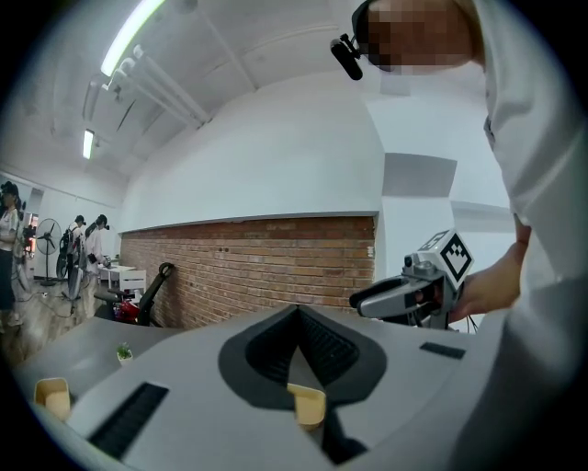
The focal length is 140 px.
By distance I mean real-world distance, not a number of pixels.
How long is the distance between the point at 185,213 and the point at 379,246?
158.6 centimetres

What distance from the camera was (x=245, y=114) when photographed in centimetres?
111.3

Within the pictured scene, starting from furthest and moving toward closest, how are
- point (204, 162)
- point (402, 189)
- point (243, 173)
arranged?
point (204, 162), point (243, 173), point (402, 189)

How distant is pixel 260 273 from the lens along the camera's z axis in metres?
0.95

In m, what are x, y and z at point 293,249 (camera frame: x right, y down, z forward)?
(-0.002, 0.088, 0.908)

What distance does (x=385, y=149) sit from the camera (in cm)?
48.6

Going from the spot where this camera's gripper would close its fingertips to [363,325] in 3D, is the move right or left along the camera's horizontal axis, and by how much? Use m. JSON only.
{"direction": "right", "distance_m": 0.032}

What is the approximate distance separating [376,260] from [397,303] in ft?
2.22

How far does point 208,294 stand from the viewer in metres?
1.06

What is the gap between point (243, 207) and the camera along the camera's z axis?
910 mm

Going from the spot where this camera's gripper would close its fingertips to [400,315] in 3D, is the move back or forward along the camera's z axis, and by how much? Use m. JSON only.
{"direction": "forward", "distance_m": 0.045}

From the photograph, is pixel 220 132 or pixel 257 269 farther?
pixel 220 132

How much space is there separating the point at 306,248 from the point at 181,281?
4.493 ft

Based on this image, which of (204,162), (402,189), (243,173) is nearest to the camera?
(402,189)

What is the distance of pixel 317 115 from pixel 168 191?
1.82 m

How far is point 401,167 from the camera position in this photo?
507 millimetres

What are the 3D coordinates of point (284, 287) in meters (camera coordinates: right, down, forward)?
(-0.063, 0.340, 0.888)

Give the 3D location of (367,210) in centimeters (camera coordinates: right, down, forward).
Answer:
(39.1, -14.0, 68.4)

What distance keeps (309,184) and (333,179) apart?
148 millimetres

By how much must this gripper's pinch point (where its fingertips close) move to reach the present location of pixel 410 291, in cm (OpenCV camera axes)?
(14.6, 1.9, 3.4)

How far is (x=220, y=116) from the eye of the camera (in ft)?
4.15

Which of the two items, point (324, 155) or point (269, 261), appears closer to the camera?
point (324, 155)

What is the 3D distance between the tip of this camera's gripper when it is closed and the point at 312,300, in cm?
80.4

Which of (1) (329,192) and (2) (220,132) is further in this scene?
(2) (220,132)

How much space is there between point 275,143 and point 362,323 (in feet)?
3.74

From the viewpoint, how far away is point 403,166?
500mm

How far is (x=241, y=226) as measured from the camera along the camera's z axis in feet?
3.46
